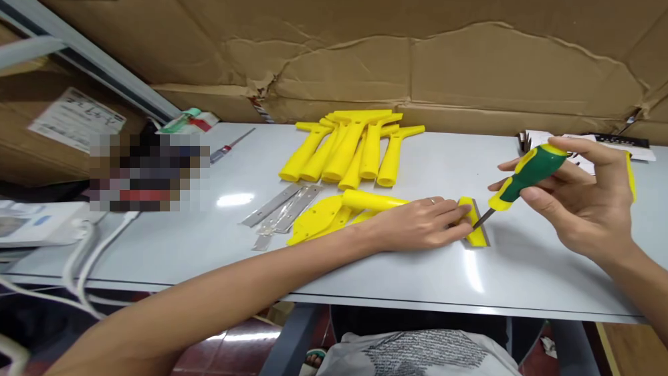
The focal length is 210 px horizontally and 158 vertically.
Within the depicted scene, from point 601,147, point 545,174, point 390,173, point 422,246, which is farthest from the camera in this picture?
point 390,173

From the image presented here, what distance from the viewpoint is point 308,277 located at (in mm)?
261

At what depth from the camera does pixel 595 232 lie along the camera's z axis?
102 millimetres

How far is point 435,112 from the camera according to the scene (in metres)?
0.369

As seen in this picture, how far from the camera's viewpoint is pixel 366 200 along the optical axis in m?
0.272

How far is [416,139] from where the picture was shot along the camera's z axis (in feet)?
1.421

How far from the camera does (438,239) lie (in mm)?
192

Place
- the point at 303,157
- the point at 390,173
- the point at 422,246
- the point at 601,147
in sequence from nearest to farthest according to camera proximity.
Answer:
the point at 601,147
the point at 422,246
the point at 390,173
the point at 303,157

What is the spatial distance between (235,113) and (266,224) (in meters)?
0.327

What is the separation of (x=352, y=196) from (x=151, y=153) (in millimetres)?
496

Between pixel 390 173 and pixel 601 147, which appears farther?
pixel 390 173

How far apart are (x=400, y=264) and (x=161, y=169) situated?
0.430 m

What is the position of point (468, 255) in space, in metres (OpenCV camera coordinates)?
(0.160, 0.113, 0.223)

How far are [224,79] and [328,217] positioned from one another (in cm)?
37.9

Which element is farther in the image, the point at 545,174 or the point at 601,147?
the point at 545,174

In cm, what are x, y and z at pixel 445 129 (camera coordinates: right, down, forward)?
(20.7, -15.5, 38.6)

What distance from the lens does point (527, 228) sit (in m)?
0.216

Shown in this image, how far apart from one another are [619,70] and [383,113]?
35.8cm

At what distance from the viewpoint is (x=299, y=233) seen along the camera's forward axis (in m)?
0.324

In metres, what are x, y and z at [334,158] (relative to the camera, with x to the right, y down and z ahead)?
(0.003, -0.059, 0.357)

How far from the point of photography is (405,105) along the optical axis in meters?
0.381

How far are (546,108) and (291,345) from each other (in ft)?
2.244
